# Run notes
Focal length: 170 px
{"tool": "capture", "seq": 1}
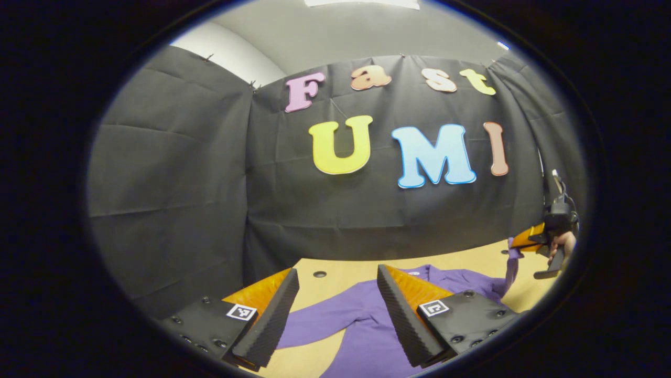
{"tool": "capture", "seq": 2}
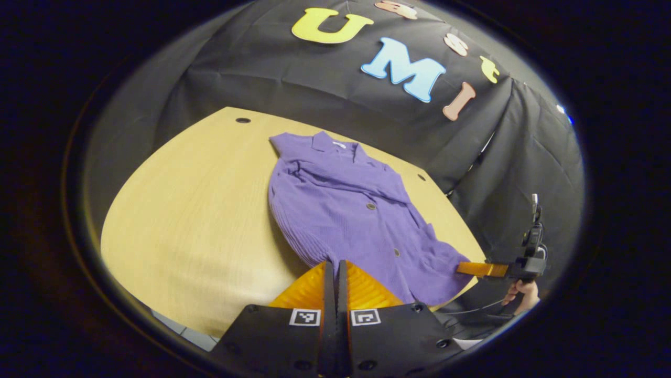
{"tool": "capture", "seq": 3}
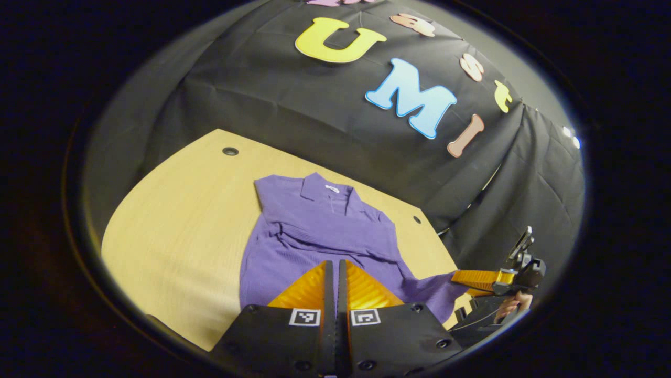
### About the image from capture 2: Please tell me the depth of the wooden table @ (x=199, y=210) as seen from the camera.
21.8 centimeters

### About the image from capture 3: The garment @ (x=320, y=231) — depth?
34.8 centimeters

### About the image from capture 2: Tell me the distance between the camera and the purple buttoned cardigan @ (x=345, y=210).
34.5 centimeters

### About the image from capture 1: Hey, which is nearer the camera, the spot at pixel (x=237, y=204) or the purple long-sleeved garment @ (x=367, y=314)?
The purple long-sleeved garment @ (x=367, y=314)

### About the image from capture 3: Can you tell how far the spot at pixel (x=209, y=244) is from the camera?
23.3 centimeters

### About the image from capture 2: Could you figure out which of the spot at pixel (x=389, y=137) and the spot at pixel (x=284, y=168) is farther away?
The spot at pixel (x=389, y=137)

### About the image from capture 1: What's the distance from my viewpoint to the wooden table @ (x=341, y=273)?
63.4 centimeters

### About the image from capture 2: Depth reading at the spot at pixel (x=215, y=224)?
21.6 centimeters

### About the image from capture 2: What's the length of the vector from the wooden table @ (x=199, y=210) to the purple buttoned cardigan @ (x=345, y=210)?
28.4 centimeters

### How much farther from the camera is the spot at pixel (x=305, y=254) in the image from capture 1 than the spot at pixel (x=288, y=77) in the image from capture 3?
37.4 centimeters

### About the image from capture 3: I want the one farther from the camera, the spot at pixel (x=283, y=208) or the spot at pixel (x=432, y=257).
The spot at pixel (x=432, y=257)

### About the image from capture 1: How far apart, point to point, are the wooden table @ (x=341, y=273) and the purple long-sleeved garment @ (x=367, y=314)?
31.6 centimeters

